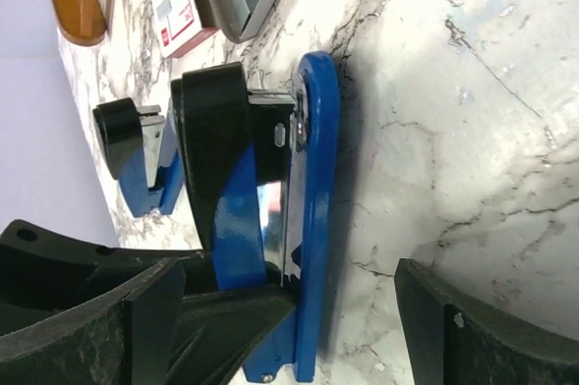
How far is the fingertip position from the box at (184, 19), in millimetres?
164 mm

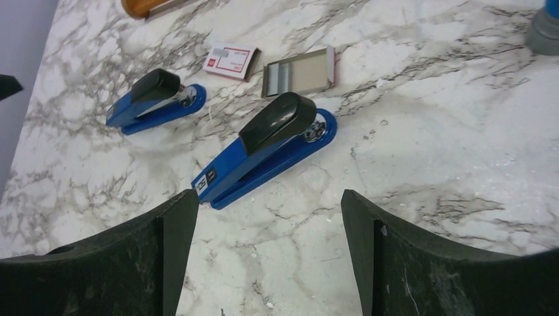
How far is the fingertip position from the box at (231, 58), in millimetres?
230 mm

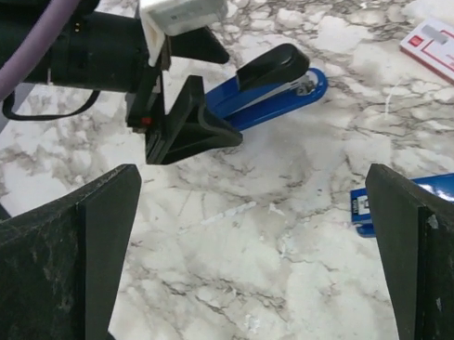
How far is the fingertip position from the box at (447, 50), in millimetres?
257 mm

